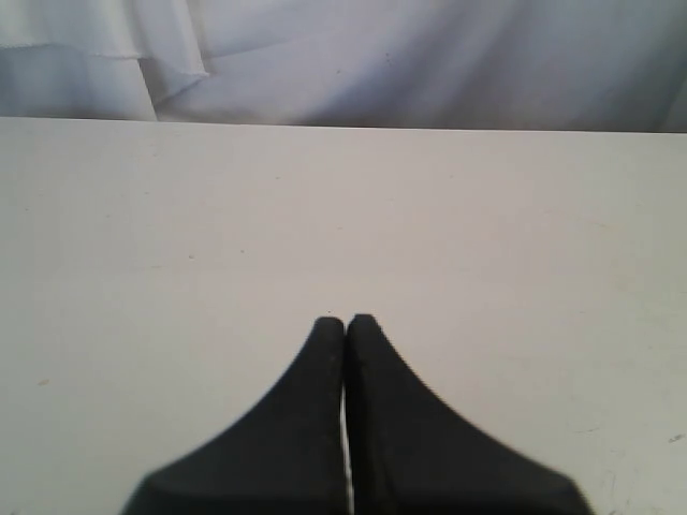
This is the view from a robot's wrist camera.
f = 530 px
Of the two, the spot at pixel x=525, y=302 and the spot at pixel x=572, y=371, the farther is the spot at pixel x=525, y=302.
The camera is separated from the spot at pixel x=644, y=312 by 15.4 inches.
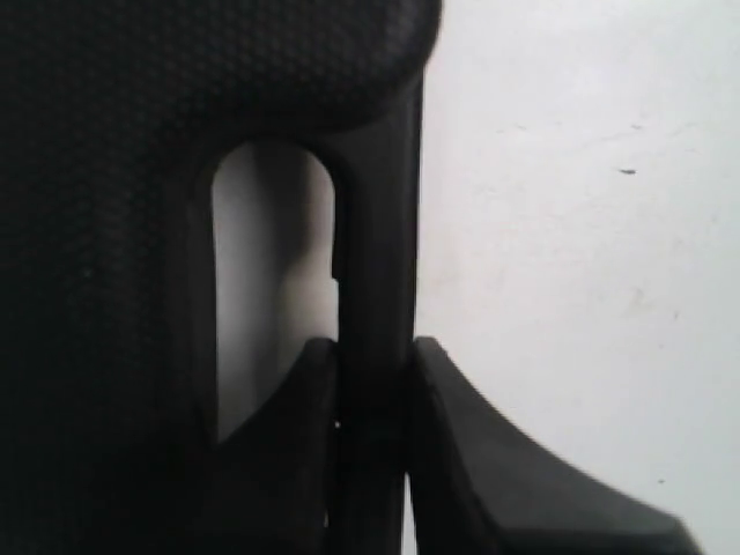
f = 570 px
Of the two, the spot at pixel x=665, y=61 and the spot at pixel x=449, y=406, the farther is the spot at pixel x=665, y=61.
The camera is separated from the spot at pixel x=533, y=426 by 6.0 inches.
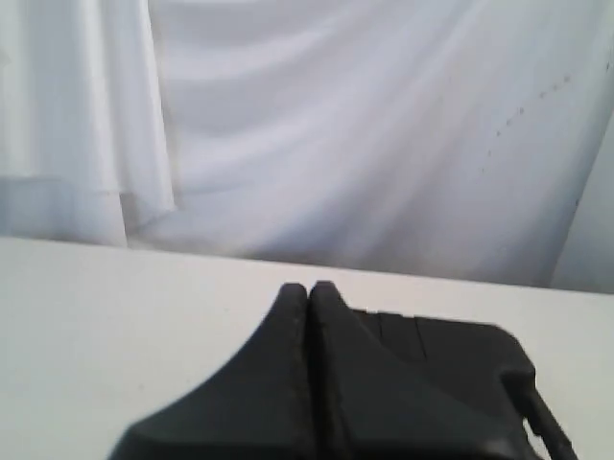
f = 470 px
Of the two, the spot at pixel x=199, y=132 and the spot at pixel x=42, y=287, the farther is the spot at pixel x=199, y=132.
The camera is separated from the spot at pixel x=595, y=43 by 29.8 inches.
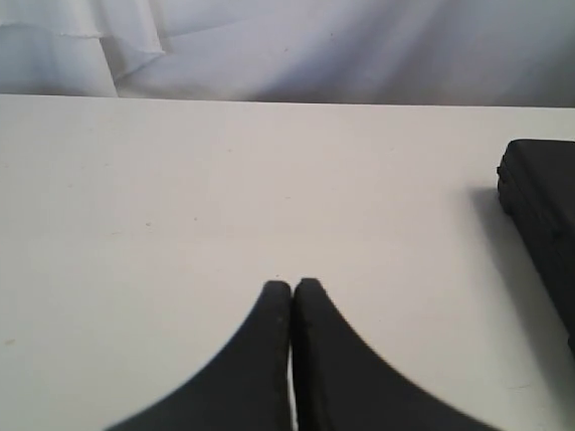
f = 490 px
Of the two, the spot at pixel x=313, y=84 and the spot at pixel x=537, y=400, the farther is the spot at pixel x=313, y=84.
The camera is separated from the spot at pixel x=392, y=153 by 22.1 inches.
